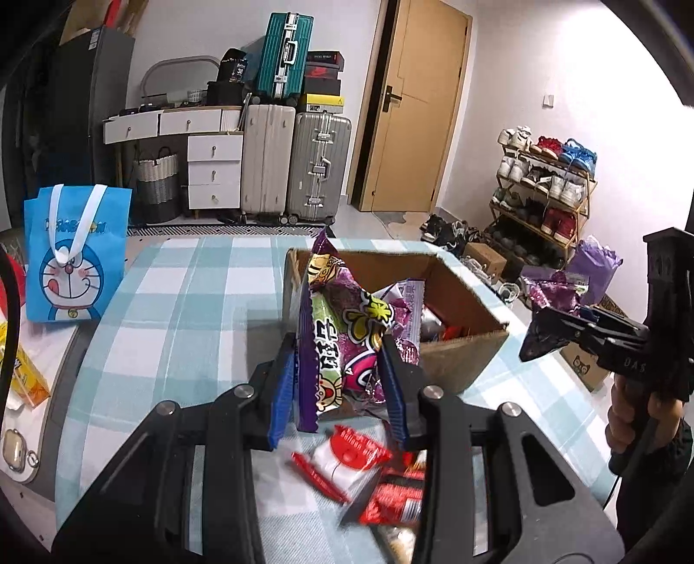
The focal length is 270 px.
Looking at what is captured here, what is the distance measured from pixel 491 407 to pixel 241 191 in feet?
6.131

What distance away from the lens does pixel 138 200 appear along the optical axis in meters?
1.548

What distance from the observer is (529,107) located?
1.698m

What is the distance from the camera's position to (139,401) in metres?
0.236

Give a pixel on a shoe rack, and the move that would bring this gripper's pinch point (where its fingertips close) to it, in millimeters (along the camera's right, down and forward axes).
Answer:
(547, 191), offset (1462, -602, 1262)

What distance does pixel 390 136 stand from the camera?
2.403 metres

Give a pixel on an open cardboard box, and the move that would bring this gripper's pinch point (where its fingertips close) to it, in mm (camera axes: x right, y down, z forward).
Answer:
(460,352), offset (132, 52, 130)

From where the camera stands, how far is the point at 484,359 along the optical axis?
0.944 feet

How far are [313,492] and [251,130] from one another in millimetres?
1836

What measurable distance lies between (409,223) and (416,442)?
2717mm

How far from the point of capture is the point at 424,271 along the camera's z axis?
16.59 inches

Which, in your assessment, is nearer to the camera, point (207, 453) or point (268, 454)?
point (207, 453)

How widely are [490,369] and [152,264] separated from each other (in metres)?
0.676

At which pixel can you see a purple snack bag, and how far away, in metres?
(347, 330), 0.118 metres

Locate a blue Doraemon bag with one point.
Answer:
(74, 256)

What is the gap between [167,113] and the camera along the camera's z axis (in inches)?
48.87

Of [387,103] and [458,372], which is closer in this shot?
[458,372]

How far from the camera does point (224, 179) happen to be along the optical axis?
5.418 feet

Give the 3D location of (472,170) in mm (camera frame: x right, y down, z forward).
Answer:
(1525, -1165, 2625)

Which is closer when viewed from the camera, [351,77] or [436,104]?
[351,77]

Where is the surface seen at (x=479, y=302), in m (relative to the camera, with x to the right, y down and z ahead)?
(0.185, 0.039, 0.318)
